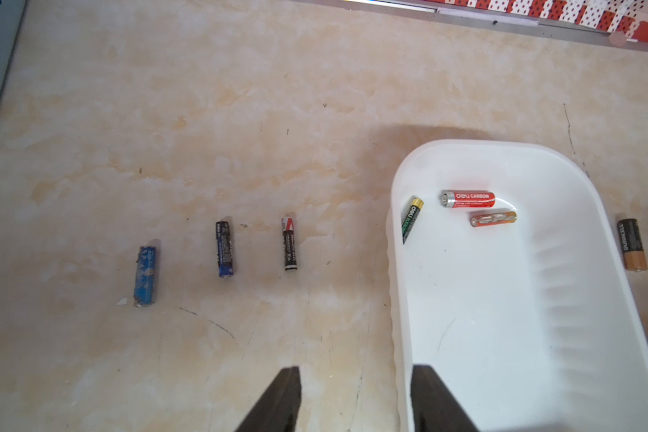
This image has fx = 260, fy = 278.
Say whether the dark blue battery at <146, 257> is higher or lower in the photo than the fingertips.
Higher
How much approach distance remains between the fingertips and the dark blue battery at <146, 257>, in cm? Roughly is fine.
11 cm
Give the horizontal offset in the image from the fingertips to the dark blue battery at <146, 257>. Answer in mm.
Left: 160 mm
